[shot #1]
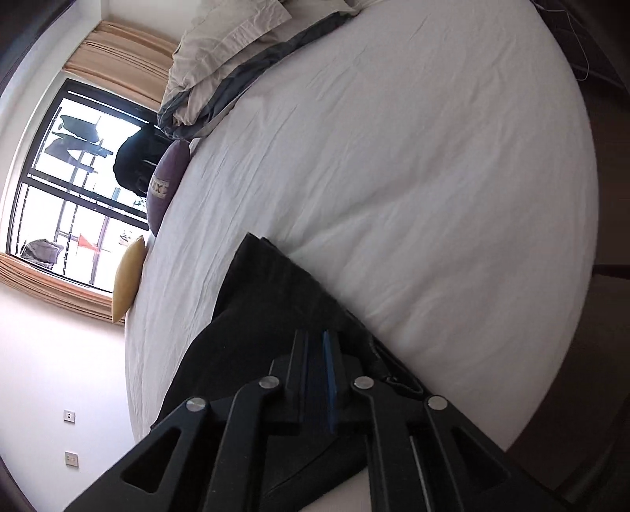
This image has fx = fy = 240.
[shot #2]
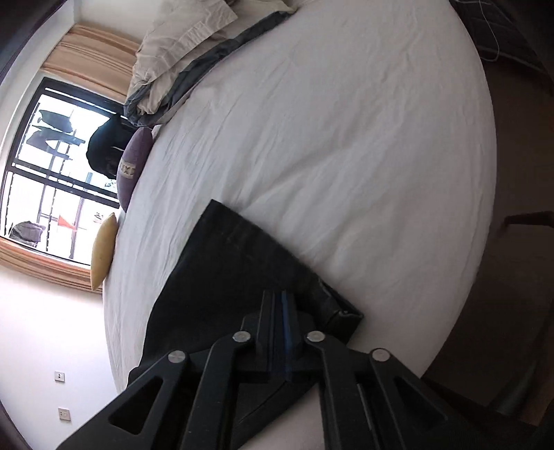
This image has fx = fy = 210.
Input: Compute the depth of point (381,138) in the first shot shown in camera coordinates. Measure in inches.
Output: 6.3
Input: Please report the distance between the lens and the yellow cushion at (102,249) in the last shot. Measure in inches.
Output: 34.1
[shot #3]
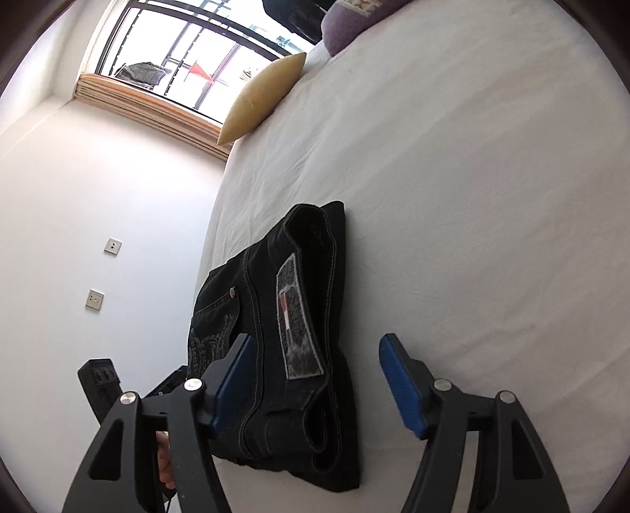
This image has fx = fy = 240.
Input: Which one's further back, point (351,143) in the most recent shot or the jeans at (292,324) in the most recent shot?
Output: point (351,143) in the most recent shot
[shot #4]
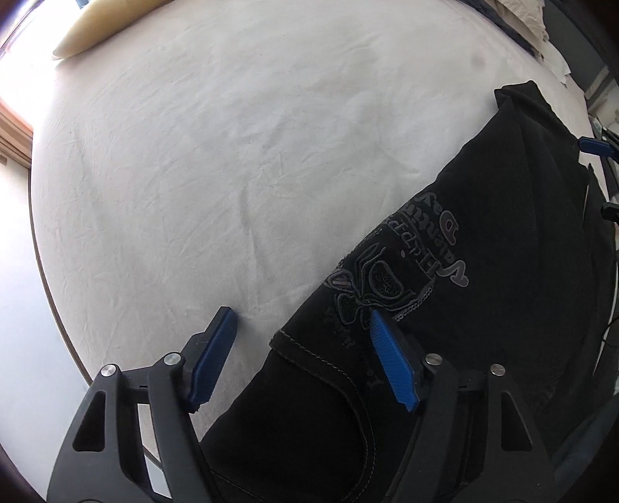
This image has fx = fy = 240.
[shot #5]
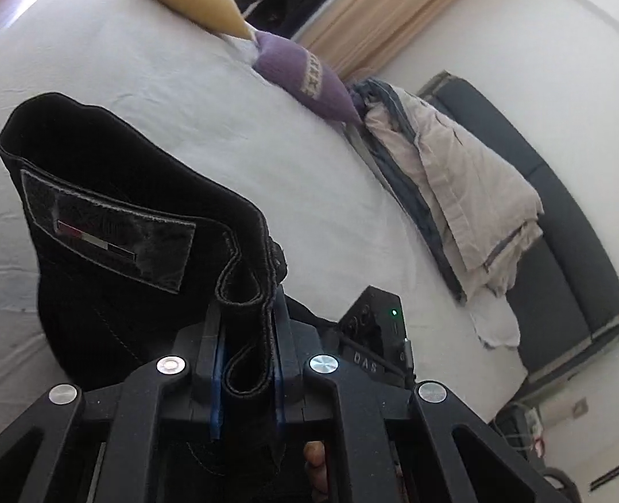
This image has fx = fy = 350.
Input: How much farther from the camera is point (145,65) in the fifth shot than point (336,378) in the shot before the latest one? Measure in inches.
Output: 15.5
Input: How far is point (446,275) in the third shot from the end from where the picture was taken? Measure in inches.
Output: 5.0
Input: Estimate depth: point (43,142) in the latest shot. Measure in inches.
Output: 4.0
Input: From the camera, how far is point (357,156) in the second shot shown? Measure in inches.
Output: 5.2
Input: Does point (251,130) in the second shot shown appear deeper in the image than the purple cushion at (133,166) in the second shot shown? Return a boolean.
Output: False
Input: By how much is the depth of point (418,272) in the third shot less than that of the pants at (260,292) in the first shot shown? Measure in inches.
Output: 1.8
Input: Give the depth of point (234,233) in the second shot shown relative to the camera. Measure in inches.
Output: 7.0
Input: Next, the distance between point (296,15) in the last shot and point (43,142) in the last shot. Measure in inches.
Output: 112.5
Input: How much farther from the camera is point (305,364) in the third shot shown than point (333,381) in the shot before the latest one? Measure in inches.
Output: 1.3
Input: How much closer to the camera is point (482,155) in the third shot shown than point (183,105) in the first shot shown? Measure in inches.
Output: 23.5
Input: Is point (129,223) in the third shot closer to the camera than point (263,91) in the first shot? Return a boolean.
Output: False
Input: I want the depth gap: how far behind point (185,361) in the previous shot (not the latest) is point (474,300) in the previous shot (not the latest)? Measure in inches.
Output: 1.8
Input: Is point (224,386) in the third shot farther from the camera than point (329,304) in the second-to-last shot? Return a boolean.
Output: False
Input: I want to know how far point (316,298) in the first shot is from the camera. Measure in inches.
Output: 5.8
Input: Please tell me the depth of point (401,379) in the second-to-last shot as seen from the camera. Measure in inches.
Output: 2.8
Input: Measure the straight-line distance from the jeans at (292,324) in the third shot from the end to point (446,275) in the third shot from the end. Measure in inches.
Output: 3.8
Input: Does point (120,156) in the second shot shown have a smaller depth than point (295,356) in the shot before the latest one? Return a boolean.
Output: False
